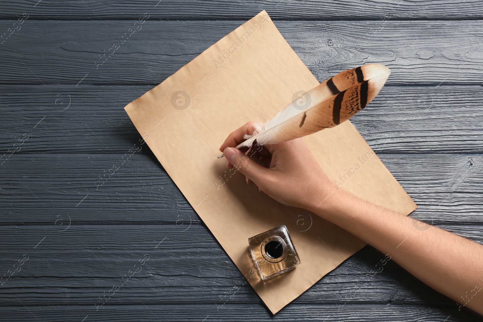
Query: the feather quill pen broader than 2 centimeters
Reply YES or NO.
Result: YES.
Query: Please check if the glass inkwell's width goes beyond 10 centimeters. Reply YES or NO.
Result: NO.
Query: The feather quill pen — how long is it?
Result: 21.9 centimeters.
Query: Which lies at a shorter distance from the camera: the glass inkwell or the feather quill pen?
Result: The feather quill pen.
